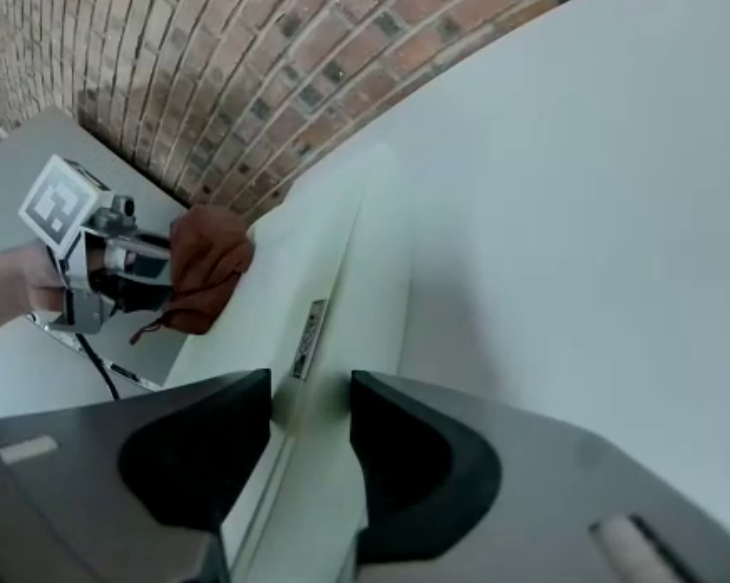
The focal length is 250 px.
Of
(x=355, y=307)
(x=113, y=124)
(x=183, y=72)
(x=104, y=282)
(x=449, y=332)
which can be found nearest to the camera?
(x=355, y=307)

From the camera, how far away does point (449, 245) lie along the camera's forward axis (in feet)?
0.563

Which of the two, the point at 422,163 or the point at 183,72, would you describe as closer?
the point at 422,163

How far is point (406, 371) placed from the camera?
0.474 feet

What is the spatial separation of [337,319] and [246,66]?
518 millimetres

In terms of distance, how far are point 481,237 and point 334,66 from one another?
0.403 meters

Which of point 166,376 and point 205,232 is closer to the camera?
point 205,232

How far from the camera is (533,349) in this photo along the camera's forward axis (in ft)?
0.361

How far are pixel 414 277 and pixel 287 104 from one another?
17.82 inches

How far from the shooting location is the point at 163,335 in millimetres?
529

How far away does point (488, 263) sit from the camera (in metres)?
0.146

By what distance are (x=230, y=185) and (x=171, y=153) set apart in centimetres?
20.8

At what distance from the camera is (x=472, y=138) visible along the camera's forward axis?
0.204m

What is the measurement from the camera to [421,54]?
0.980 ft

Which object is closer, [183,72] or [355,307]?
[355,307]

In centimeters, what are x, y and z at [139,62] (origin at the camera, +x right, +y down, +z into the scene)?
(-49.0, -50.7, 27.9)

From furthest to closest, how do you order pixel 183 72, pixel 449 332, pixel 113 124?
pixel 113 124 → pixel 183 72 → pixel 449 332

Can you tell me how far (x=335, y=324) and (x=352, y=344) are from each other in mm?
13

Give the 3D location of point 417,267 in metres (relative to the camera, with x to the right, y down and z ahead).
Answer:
(0.038, -0.017, 0.181)

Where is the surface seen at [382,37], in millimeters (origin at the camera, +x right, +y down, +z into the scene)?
(48, -388, 281)

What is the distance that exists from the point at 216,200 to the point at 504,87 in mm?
784

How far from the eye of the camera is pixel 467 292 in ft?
0.482

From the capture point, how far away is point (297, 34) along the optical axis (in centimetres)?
27.7
